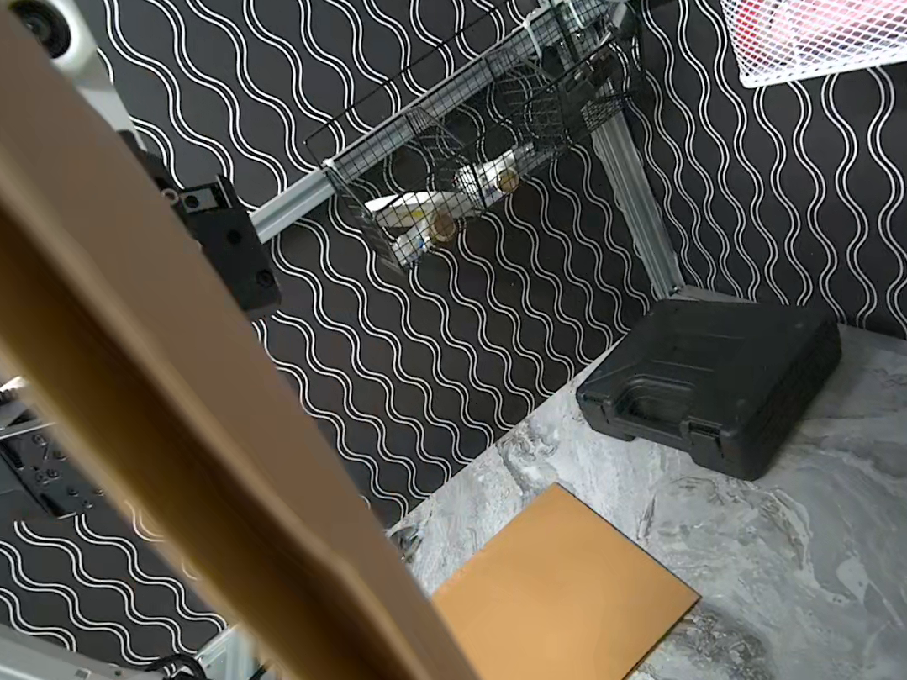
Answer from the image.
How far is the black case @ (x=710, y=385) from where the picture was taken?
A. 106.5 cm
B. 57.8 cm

B

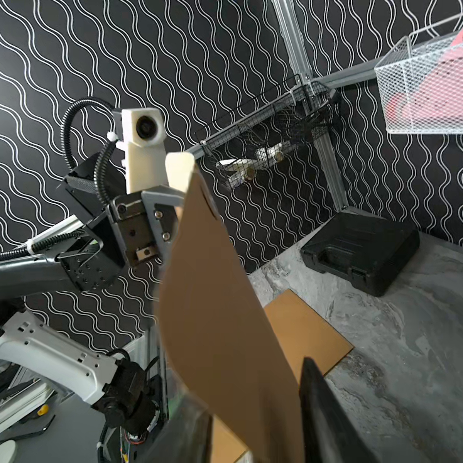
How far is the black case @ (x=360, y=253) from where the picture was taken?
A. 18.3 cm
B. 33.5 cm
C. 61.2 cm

C

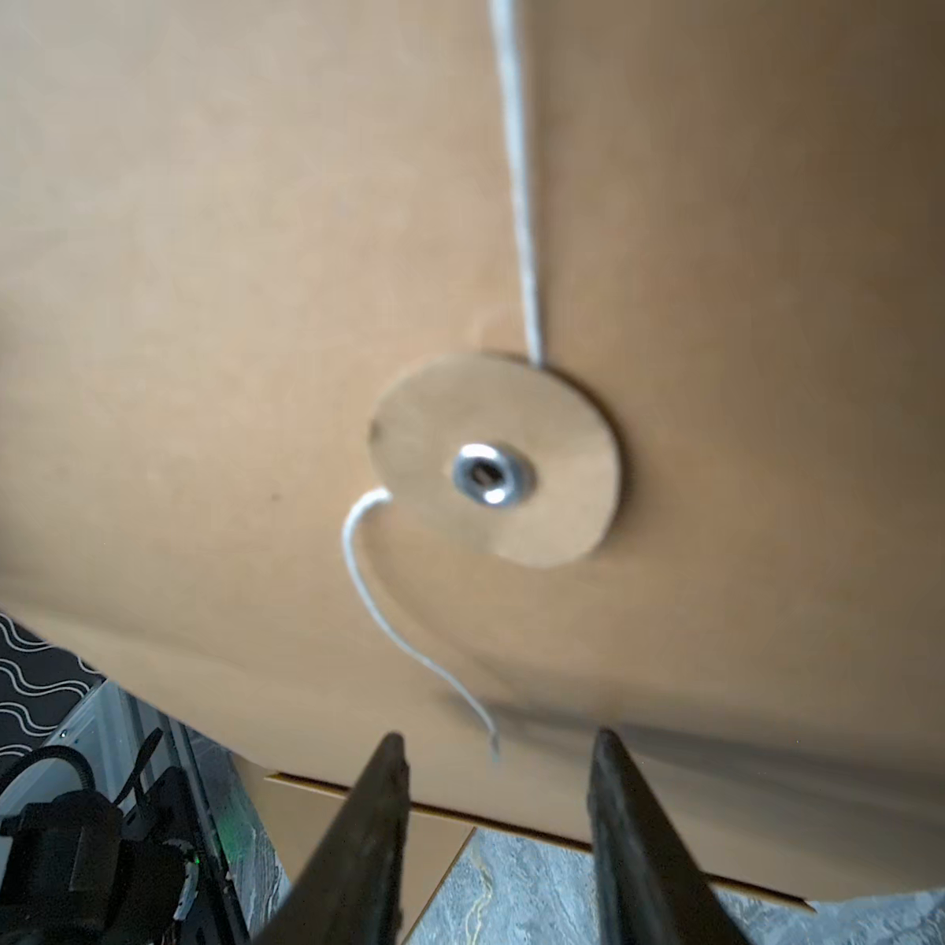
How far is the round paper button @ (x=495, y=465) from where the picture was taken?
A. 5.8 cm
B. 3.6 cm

A

